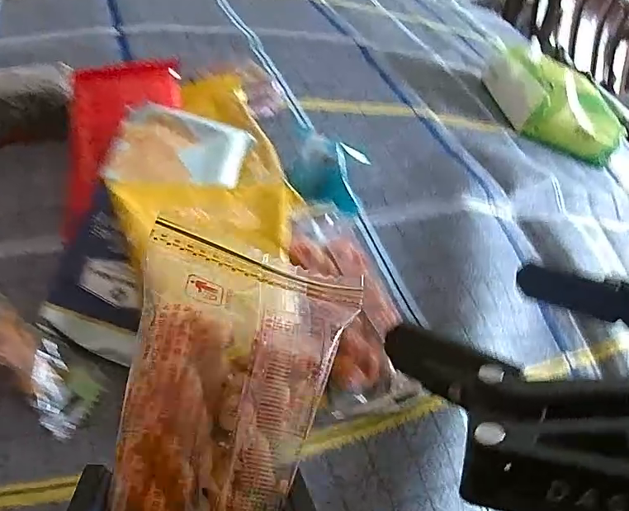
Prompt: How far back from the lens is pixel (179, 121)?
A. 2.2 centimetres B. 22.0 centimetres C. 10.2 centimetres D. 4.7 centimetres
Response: B. 22.0 centimetres

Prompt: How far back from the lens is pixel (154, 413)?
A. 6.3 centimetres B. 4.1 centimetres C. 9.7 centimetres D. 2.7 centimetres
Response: C. 9.7 centimetres

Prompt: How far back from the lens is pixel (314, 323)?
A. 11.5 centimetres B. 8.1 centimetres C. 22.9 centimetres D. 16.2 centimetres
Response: A. 11.5 centimetres

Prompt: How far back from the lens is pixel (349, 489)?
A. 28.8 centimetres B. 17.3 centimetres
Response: B. 17.3 centimetres

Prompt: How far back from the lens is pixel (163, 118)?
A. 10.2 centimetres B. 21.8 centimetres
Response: B. 21.8 centimetres

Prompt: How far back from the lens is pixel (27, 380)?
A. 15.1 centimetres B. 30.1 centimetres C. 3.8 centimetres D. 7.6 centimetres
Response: A. 15.1 centimetres

